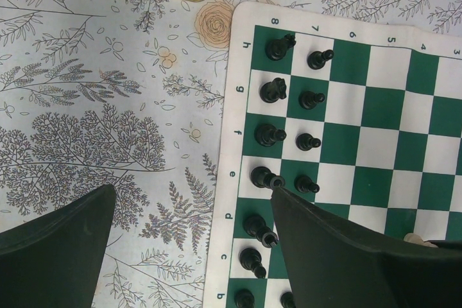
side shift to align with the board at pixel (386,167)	right by 18.1 centimetres
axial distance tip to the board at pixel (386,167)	7.8 centimetres
